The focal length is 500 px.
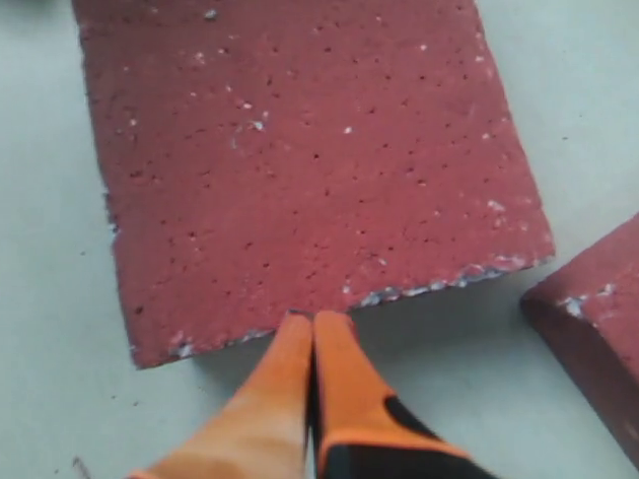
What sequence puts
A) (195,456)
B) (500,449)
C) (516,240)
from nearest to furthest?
(195,456) → (516,240) → (500,449)

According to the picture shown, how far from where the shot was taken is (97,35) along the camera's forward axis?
147 millimetres

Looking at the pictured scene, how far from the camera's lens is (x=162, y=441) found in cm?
18.1

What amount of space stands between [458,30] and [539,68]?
67 millimetres

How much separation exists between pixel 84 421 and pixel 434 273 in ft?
0.45

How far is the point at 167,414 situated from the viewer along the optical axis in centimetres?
18.2

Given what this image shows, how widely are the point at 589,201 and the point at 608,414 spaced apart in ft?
0.24

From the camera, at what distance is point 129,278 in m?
0.14

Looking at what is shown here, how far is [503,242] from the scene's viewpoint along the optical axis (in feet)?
0.44

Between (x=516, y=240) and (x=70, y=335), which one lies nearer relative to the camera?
(x=516, y=240)

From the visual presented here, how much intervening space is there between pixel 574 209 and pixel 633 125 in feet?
0.13

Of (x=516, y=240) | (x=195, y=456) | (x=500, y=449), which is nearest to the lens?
(x=195, y=456)

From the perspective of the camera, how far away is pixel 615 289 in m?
0.13

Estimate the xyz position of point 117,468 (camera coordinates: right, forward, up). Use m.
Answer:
(-0.071, 0.180, -0.080)

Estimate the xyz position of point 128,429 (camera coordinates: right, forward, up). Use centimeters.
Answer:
(-6.8, 18.2, -6.7)

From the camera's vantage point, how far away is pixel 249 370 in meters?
0.18

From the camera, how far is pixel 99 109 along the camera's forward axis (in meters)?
0.14

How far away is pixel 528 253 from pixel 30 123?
0.621ft

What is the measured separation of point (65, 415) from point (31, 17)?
159 mm

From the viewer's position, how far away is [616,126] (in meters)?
0.19

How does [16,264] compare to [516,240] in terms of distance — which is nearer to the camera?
[516,240]

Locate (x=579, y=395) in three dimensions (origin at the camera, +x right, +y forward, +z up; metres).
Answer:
(0.089, 0.176, -0.053)

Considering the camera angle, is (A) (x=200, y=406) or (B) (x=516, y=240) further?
(A) (x=200, y=406)
